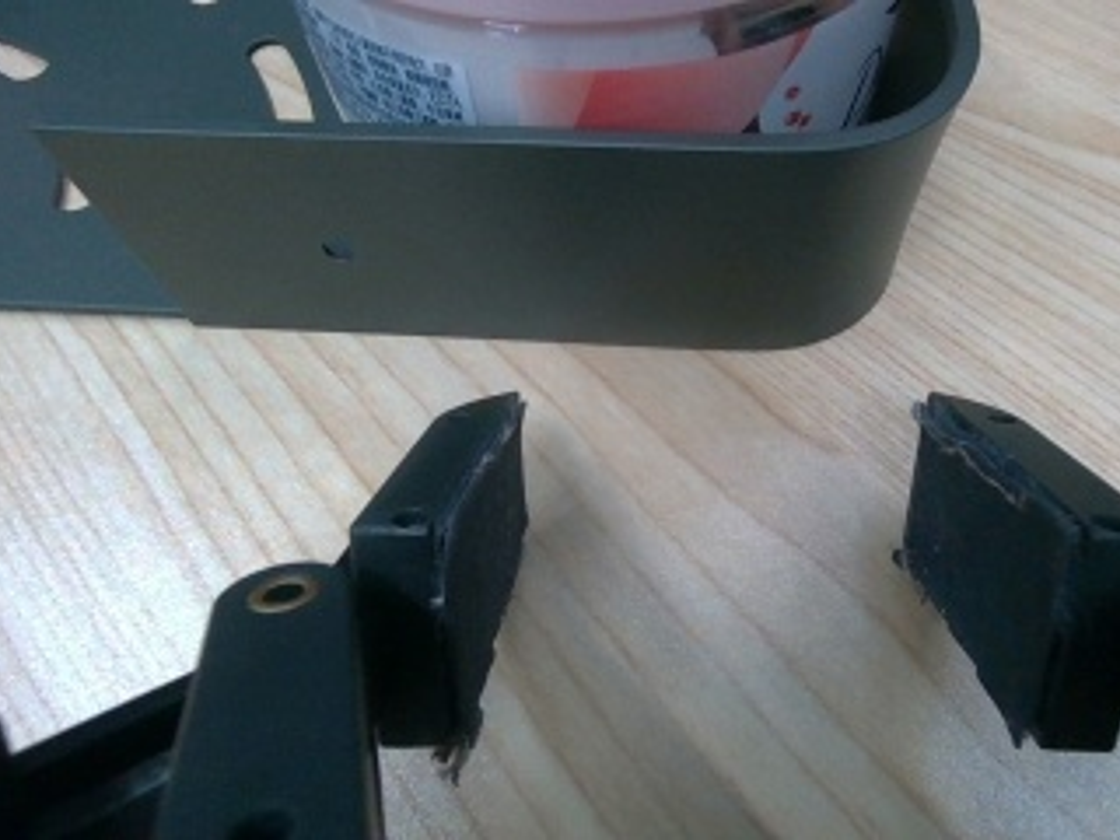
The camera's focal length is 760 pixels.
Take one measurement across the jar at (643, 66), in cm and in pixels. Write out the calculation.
Real span ≈ 7.6 cm
Endpoints: (320, 66), (880, 66)
Span in the image = 880 − 320 = 560 px
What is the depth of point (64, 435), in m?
0.118
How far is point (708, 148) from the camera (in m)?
0.090
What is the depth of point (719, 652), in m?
0.101
